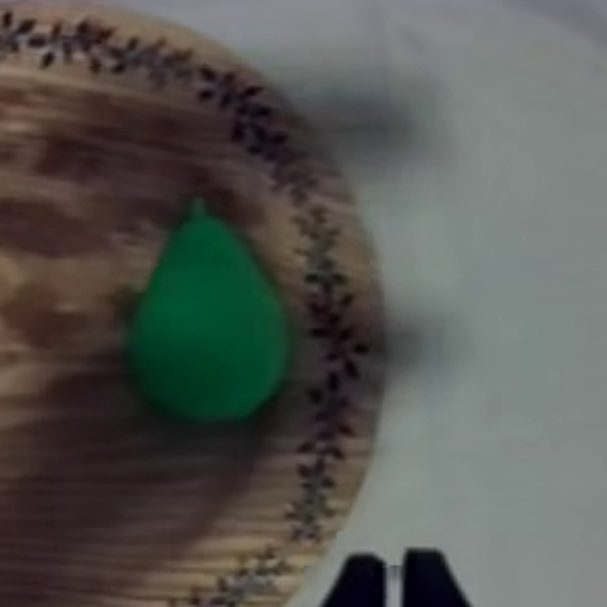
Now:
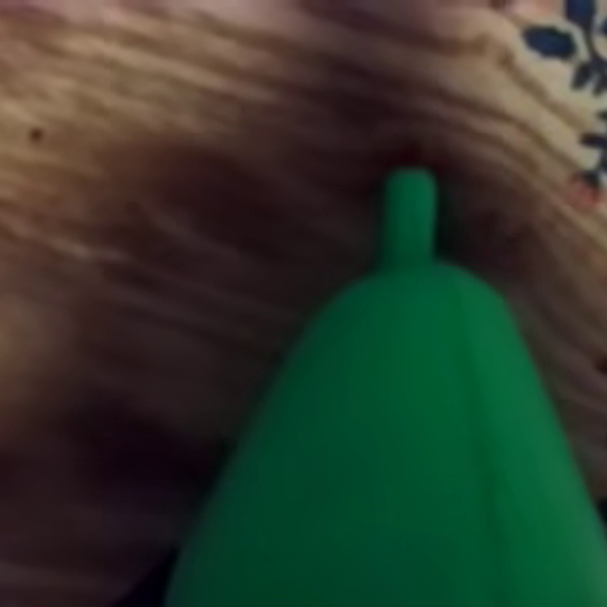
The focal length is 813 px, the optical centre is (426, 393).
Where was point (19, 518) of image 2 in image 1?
[87, 341]
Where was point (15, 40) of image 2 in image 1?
[86, 168]
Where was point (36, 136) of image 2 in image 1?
[95, 199]
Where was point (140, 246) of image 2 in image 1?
[132, 231]
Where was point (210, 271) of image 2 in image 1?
[155, 236]
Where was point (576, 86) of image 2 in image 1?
[262, 159]
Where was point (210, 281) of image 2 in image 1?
[156, 240]
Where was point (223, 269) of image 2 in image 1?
[159, 235]
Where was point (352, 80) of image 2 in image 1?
[193, 170]
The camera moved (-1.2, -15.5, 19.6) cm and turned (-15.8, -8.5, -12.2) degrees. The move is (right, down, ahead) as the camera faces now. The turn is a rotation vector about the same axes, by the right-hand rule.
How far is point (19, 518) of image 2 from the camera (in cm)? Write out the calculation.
Match in image 1: (87, 341)
Lens distortion: too large to triangulate
Depth by eye: about 11.9 cm
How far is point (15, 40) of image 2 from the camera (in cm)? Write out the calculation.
Match in image 1: (86, 168)
Lens distortion: too large to triangulate
Depth by eye: about 9.2 cm
